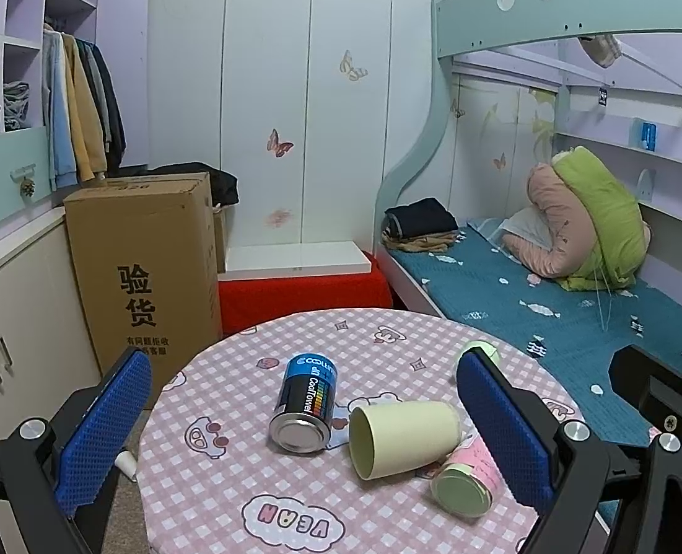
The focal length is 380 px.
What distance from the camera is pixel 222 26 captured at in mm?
1393

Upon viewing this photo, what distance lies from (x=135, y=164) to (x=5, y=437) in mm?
1304

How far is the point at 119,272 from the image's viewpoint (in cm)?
104.7

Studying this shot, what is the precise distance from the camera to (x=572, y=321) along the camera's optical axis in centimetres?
120.2

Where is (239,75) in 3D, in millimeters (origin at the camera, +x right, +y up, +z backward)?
(-447, 907, -1515)

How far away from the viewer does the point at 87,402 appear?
7.4 centimetres

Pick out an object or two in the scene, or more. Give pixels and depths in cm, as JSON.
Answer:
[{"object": "cream paper cup", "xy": [402, 437], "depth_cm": 34.0}, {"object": "cardboard box", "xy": [147, 275], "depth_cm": 107.3}, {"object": "round pink-checked table", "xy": [302, 541], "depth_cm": 29.0}, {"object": "bunk bed", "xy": [581, 300], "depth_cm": 134.4}]

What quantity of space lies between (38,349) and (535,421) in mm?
1126

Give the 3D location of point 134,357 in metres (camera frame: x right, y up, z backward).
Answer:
(-0.059, -0.024, -0.098)

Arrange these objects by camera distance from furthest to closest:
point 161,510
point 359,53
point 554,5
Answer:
point 359,53 → point 554,5 → point 161,510

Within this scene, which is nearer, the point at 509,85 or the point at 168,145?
the point at 168,145

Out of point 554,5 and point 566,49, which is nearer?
point 554,5

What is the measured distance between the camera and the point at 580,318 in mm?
1212

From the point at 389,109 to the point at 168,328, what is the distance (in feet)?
4.618

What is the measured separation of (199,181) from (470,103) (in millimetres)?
1463

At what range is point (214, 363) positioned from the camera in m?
0.531

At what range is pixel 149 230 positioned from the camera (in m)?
1.013

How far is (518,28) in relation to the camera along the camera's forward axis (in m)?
1.018
